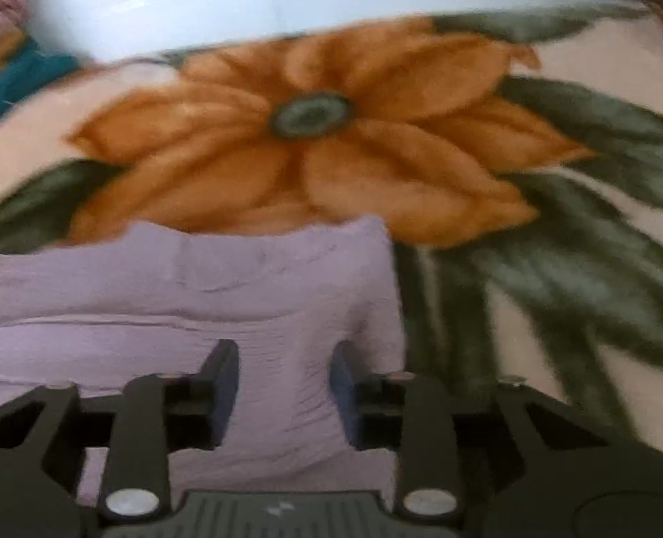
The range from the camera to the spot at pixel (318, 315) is 22 cm.
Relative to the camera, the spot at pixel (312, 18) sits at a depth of 69 cm.
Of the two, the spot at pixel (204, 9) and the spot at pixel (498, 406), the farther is the spot at pixel (204, 9).
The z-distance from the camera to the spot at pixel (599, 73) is 45 cm.
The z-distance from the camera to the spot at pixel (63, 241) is 37 cm.
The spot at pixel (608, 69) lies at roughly 45 cm from the camera.
